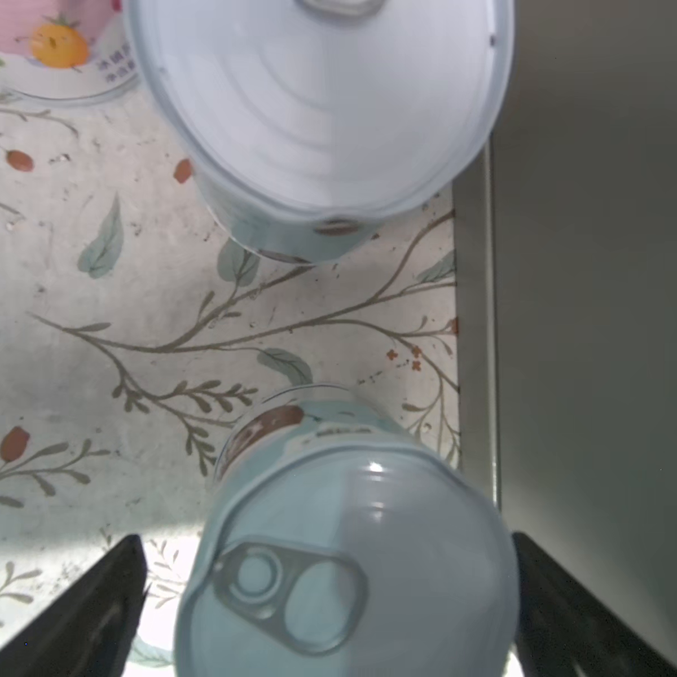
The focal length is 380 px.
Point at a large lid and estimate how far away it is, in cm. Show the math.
Position in the image: (334, 104)
Edges: (161, 108), (499, 108)
Apparent size = 499 - 161 = 338 px
Actual size ≈ 6.9 cm
Distance = focal length × actual size / apparent size = 380 × 6.9 / 338 = 7.8 cm
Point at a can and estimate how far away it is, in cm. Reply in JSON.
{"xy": [52, 50], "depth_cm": 9.9}
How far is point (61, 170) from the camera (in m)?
0.122
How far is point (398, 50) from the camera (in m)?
0.076
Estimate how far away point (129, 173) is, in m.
0.125
